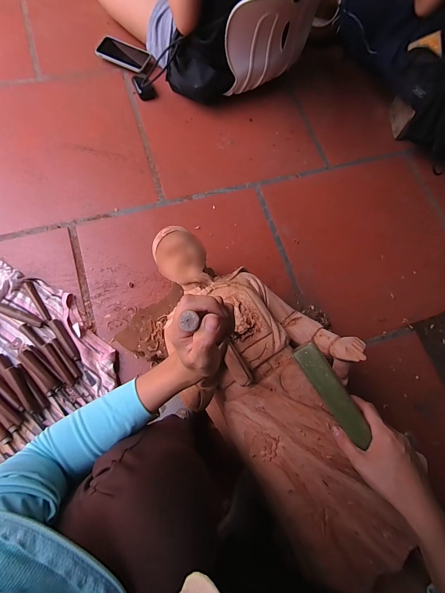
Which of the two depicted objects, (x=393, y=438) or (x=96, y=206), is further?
(x=96, y=206)

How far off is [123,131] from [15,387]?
0.751 metres

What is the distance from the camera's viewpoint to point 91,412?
31.3 cm

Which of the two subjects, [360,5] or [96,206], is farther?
[360,5]

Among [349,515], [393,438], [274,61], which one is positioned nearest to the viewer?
[393,438]

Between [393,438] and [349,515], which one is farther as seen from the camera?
[349,515]

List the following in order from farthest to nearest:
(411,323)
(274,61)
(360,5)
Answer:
(360,5) → (274,61) → (411,323)

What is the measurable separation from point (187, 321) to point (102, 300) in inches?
20.08

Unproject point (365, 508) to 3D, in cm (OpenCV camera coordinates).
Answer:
(19.4, 28.7, 37.2)

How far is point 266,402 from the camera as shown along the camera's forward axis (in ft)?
1.299

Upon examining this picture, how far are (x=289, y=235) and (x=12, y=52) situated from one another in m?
1.090

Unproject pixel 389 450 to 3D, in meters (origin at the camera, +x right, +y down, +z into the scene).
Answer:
(0.197, 0.182, 0.325)

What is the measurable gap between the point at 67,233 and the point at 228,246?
422 millimetres

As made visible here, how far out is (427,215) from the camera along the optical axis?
2.720 ft

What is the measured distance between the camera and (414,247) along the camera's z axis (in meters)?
0.801

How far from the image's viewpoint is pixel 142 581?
0.169 meters

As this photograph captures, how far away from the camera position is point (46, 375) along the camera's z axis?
60.2 centimetres

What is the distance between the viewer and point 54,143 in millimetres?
790

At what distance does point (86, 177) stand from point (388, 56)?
3.125 feet

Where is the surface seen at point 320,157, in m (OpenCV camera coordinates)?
(0.307, -0.437, 0.864)

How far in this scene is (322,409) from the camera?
0.398 m

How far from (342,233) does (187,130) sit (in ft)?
1.848

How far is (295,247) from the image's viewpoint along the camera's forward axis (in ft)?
2.501
